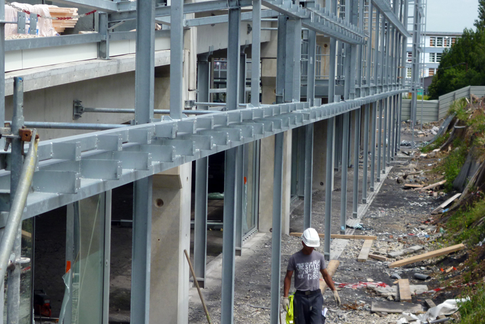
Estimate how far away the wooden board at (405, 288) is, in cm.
1264.8
